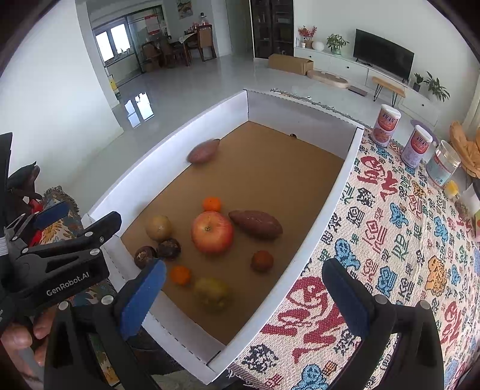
Which is nearer to us in this shot, pixel column 123, row 301 or the sweet potato at column 256, row 224? Answer: pixel column 123, row 301
What distance is there between pixel column 185, row 53 and the sweet potato at column 256, row 224? Answer: 4234mm
Which lies at a shorter distance from the camera: pixel column 342, row 306 or pixel column 399, row 168? Answer: pixel column 342, row 306
Estimate how far from the lens pixel column 96, row 208 is. Answer: 239mm
Is the camera closer to pixel column 265, row 180 than to pixel column 185, row 53? (yes/no) Answer: yes
Estimate the distance between the camera and pixel column 263, row 52. Answer: 2350mm
